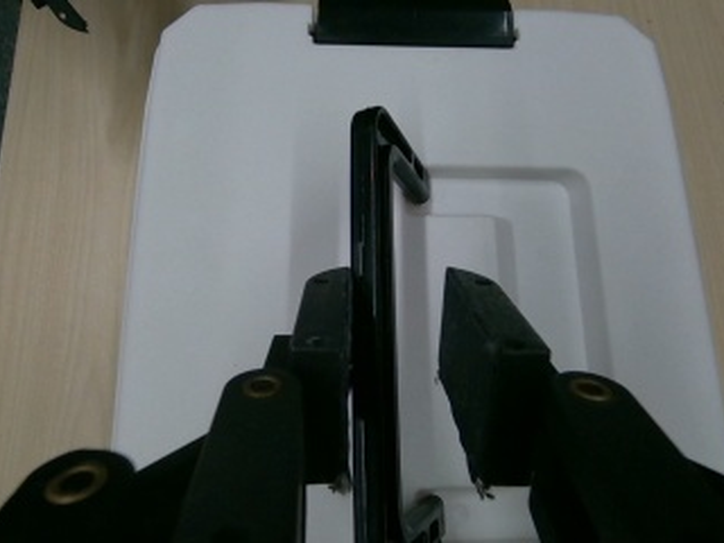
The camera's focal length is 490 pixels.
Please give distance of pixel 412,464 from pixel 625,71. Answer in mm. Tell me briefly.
The estimated distance from pixel 625,71 to pixel 412,464 is 157mm.
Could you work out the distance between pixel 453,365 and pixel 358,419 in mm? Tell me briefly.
Measured in 3D, the distance from pixel 453,365 to pixel 358,419 is 23mm.
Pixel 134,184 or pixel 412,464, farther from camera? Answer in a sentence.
Measured from the camera, the farther of pixel 134,184 and pixel 412,464 is pixel 134,184.
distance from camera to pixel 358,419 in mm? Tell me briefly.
Pixel 358,419 lies at roughly 91mm from the camera.
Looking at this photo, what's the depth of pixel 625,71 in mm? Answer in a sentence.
The distance from the camera to pixel 625,71 comes out to 180mm.
